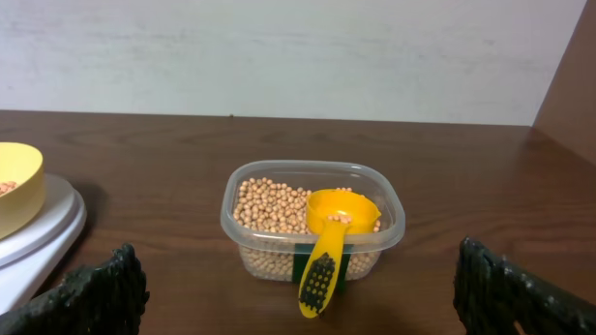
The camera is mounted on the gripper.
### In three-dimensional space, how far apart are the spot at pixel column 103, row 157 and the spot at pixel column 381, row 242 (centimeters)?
roughly 41.7 centimeters

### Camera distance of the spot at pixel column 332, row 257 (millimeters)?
roughly 215 millimeters

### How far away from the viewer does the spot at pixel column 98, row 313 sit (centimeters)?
roughly 7.6 centimeters

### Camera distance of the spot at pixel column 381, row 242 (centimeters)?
roughly 24.7 centimeters

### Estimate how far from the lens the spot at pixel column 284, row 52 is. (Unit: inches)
roughly 21.9 inches

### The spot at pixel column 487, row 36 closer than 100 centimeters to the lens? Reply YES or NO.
YES

